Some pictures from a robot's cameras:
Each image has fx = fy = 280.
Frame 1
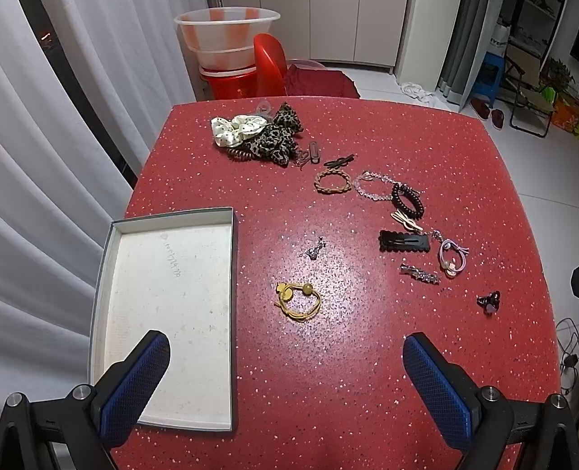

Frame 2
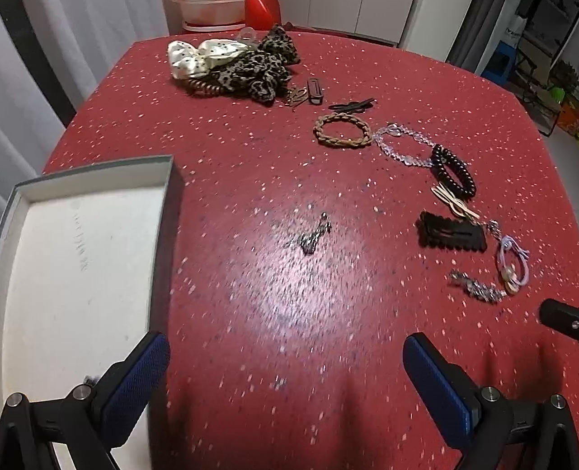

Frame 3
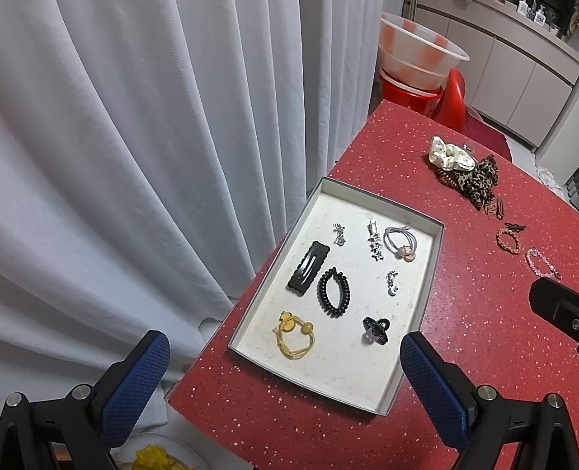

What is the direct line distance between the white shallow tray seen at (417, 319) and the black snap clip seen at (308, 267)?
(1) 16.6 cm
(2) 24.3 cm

(1) 16.6 cm

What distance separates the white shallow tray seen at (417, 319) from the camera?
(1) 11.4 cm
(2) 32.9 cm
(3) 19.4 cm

(2) 32.9 cm

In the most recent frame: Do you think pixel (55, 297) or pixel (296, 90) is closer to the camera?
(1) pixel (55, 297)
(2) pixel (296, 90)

(1) pixel (55, 297)

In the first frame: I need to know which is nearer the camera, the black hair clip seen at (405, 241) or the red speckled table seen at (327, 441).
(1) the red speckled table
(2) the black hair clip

(1) the red speckled table

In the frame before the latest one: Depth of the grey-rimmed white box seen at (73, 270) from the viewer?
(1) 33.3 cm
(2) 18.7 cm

(2) 18.7 cm

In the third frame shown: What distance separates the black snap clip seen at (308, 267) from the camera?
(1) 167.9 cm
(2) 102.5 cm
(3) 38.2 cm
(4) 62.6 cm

(3) 38.2 cm

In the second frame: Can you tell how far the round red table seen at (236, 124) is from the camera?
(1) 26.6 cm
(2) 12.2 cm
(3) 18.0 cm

(1) 26.6 cm

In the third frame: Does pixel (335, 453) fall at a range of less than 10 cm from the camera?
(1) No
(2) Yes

(1) No

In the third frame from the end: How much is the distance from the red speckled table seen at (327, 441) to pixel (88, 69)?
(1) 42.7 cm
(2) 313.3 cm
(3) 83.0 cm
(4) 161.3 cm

(3) 83.0 cm

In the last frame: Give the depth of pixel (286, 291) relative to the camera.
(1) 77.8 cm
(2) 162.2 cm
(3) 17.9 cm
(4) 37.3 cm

(4) 37.3 cm

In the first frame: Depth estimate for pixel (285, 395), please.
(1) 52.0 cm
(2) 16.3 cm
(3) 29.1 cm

(3) 29.1 cm

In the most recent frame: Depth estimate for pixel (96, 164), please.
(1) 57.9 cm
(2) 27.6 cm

(2) 27.6 cm

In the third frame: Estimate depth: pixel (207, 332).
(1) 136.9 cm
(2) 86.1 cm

(2) 86.1 cm

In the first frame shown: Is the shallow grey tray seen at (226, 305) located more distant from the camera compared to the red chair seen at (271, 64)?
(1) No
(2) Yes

(1) No

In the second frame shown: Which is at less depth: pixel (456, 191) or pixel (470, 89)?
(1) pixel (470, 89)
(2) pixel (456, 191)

(2) pixel (456, 191)

